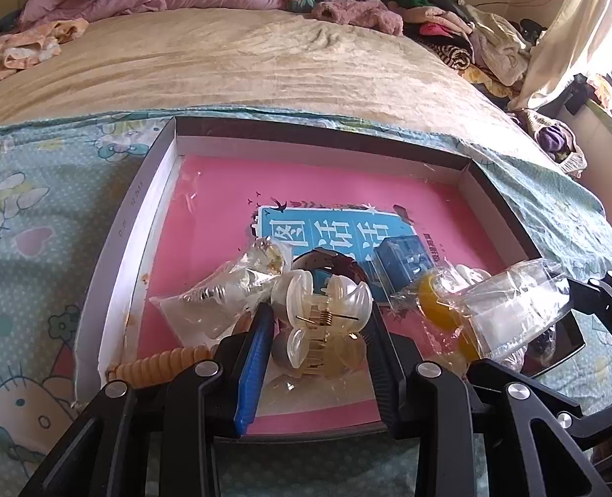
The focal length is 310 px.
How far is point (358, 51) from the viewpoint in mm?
685

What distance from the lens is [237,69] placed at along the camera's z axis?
16.44 inches

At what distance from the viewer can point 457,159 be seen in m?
0.285

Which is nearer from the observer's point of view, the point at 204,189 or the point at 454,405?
the point at 454,405

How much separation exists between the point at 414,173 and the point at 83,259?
29.4 cm

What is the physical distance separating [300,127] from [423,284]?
16.9 centimetres

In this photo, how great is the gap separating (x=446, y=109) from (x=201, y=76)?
0.453 m

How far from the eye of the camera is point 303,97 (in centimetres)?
37.7

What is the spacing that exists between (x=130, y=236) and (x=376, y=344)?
14.5 cm

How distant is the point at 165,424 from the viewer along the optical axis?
0.182ft

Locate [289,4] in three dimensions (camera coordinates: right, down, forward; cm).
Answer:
(-8.3, -106.2, 102.1)

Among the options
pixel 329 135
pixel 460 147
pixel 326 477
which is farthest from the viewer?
pixel 460 147

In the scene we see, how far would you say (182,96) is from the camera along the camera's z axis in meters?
0.324

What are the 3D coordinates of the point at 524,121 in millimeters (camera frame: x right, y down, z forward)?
(1123, -650, 1182)

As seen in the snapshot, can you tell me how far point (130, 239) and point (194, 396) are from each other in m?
0.125

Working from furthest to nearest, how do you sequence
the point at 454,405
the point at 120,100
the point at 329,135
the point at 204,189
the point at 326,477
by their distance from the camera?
the point at 120,100
the point at 329,135
the point at 204,189
the point at 326,477
the point at 454,405

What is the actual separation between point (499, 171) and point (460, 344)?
0.331 metres

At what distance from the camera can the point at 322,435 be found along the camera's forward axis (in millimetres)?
98

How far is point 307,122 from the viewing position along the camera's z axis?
12.57 inches

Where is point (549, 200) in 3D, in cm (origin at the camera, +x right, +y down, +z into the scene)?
(38.5, -7.2, 36.7)

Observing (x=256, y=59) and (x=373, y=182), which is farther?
(x=256, y=59)

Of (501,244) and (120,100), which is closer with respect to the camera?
(501,244)

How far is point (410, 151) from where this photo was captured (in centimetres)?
27.5
